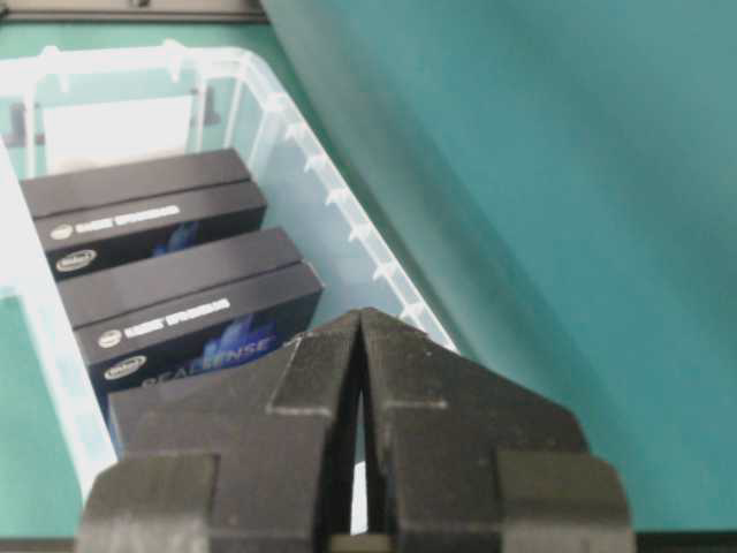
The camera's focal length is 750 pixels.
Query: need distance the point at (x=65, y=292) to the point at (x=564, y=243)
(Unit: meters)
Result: around 0.328 m
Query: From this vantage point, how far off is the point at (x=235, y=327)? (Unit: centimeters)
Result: around 44.3 cm
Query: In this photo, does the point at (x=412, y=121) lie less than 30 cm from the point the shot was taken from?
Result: no
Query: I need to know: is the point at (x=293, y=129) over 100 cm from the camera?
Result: no
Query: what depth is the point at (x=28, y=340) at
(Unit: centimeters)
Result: around 51.5 cm
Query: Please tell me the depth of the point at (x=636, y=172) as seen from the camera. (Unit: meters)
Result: around 0.463 m
